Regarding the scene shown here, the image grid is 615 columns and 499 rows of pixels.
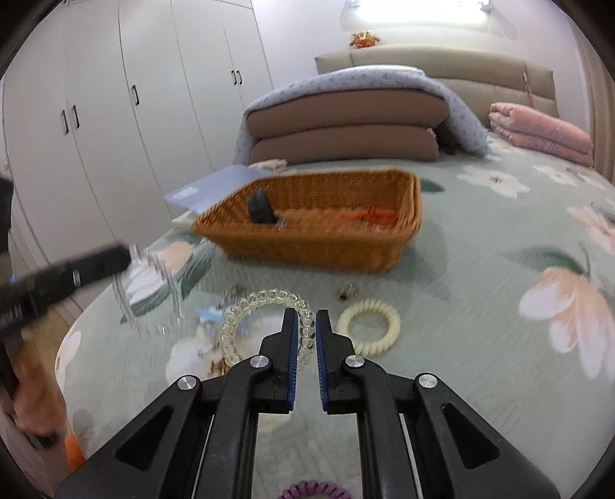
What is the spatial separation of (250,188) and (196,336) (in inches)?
10.74

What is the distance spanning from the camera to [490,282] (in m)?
0.191

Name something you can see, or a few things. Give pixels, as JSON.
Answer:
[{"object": "purple spiral hair tie", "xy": [313, 491]}]

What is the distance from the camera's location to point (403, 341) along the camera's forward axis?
6.77 inches

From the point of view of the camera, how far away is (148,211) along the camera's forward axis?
101.6 centimetres

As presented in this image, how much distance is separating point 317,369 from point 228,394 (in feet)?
0.402

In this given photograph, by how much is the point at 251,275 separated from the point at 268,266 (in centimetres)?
2.5

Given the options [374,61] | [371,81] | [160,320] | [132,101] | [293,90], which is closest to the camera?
[160,320]

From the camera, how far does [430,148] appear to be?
535mm

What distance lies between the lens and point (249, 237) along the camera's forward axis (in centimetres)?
24.4

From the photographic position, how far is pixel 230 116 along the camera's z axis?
1406 mm

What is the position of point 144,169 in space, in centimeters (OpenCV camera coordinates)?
(-83.2, -44.2, 94.8)

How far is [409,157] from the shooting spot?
57.1 cm

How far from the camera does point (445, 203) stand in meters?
0.342

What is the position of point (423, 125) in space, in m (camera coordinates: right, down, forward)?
(0.335, -0.373, 0.540)

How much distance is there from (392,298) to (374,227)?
0.109m

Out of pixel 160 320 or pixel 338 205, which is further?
pixel 338 205

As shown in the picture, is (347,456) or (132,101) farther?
(132,101)
